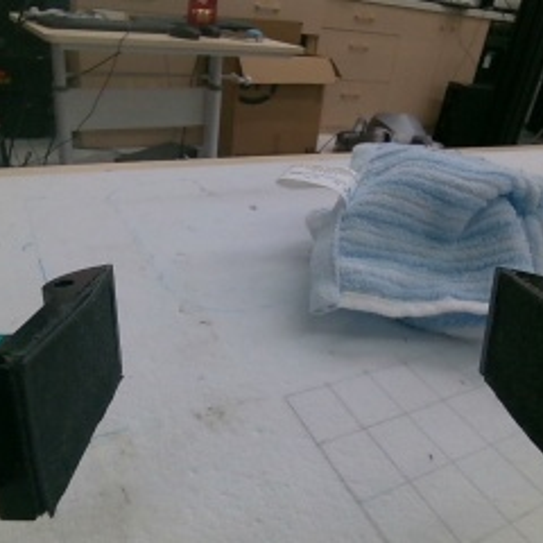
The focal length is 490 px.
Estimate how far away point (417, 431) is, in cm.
17.8
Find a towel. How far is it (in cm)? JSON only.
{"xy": [455, 234], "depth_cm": 22.9}
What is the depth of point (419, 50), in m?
2.801
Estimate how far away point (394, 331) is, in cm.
23.3
